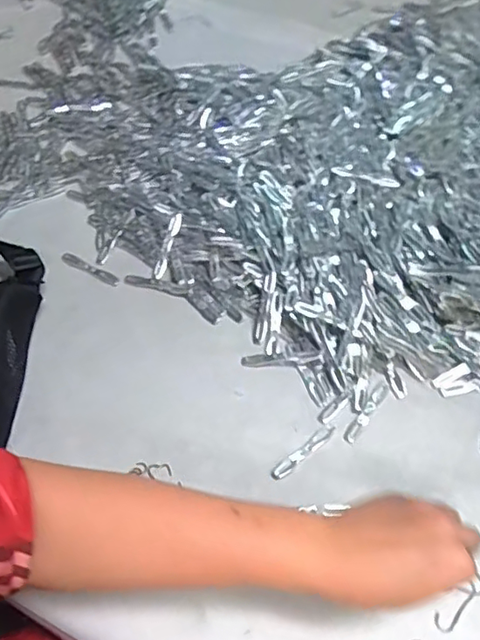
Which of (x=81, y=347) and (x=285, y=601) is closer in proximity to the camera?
(x=285, y=601)

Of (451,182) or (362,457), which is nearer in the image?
(362,457)

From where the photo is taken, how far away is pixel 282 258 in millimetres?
561

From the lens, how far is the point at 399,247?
586 millimetres

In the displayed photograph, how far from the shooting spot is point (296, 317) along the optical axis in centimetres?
53.7

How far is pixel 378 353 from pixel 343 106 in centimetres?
34.1

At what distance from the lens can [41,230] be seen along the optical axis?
0.609 meters

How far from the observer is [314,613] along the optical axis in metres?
0.381

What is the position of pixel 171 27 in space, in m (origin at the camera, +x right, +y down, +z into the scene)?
(-0.105, -0.381, 0.862)

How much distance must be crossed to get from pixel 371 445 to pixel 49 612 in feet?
0.958

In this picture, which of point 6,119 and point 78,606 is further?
point 6,119

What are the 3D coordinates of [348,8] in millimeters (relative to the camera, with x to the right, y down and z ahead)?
(136, -408, 911)

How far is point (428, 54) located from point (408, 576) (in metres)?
0.661

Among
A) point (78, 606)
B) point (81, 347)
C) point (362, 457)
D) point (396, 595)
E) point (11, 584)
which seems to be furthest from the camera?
point (81, 347)

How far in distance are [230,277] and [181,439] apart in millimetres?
179

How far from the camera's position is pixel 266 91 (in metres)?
0.768

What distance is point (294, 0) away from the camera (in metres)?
0.935

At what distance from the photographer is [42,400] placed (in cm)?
48.2

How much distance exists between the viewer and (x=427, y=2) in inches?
36.40

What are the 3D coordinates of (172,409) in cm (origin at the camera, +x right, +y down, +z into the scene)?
(-6.1, 8.3, 47.8)

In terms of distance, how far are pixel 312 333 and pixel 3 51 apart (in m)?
0.605

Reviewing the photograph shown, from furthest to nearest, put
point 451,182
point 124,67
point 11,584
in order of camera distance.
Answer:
point 124,67, point 451,182, point 11,584

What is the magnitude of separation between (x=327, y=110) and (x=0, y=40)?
0.459m
